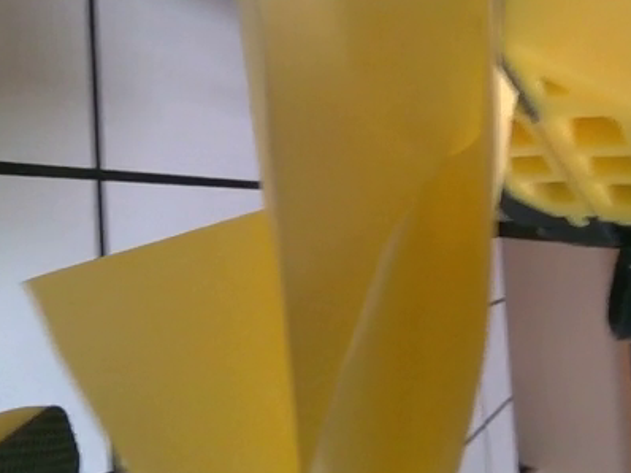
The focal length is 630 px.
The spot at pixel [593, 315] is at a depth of 25.9 in.
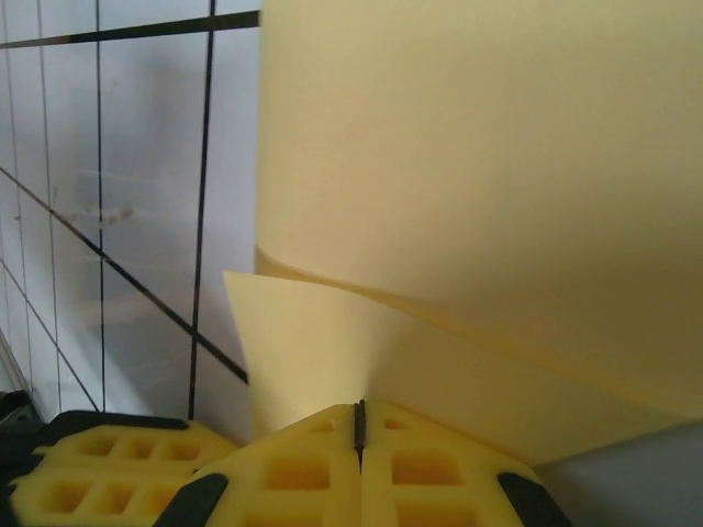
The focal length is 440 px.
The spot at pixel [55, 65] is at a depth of 9.4 in.
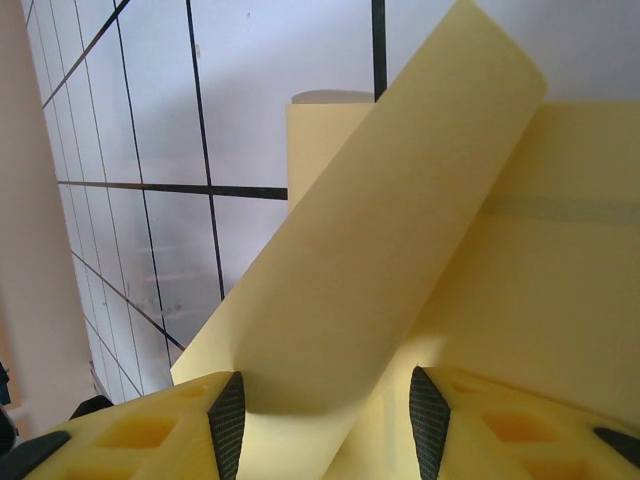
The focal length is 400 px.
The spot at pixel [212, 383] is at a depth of 3.2 in.
